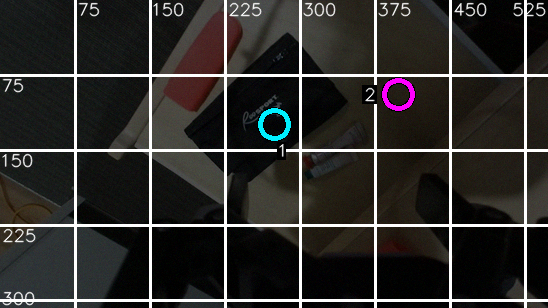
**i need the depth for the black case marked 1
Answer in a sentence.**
Along the camera's viewing axis, the black case marked 1 is 37.1 cm out.

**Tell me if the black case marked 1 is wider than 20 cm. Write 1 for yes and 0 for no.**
0

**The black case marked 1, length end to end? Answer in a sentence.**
In the real world, the longest dimension of the black case marked 1 is about 16.7 cm.

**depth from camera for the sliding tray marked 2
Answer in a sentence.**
From the viewpoint of this photo, the sliding tray marked 2 is 35.6 cm away.

